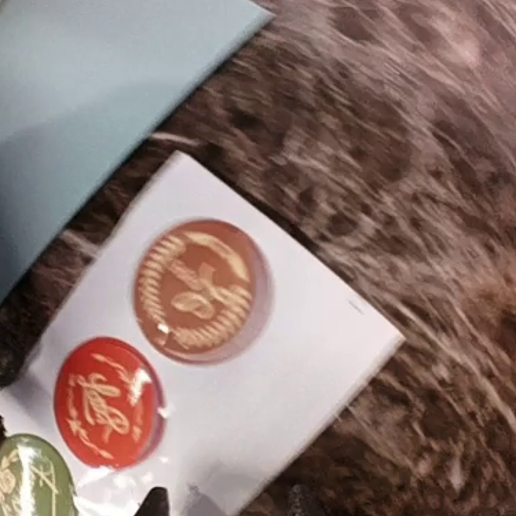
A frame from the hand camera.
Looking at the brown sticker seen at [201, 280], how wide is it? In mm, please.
Close to 32 millimetres.
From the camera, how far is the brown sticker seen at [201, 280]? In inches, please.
4.3 inches, roughly.
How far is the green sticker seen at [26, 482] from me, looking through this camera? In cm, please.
Estimated at 11.2 centimetres.
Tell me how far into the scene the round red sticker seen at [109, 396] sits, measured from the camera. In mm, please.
I'd say 109 millimetres.
